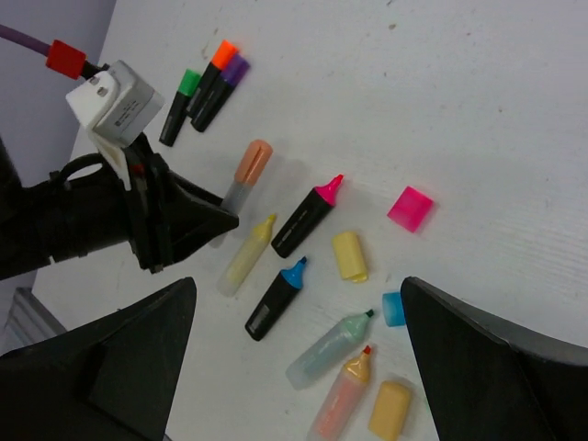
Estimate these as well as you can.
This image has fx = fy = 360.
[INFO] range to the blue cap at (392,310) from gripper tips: 16.0 cm
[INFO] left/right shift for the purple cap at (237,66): 7.4 cm left
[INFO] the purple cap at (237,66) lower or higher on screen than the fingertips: higher
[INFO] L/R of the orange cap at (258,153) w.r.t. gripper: left
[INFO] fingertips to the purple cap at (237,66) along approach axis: 33.3 cm
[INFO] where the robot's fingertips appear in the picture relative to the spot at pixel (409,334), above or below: above
